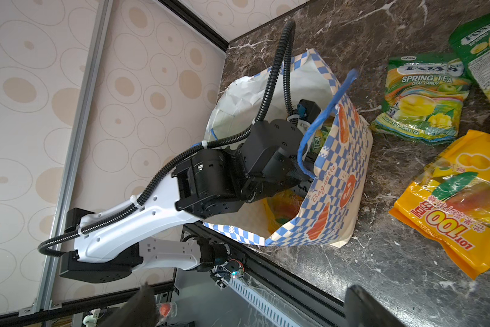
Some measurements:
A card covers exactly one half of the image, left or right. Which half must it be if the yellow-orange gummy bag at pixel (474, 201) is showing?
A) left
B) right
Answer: A) left
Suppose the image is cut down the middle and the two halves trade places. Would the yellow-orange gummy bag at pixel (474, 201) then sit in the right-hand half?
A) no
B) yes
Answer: A) no
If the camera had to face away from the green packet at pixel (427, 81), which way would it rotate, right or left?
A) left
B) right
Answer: A) left
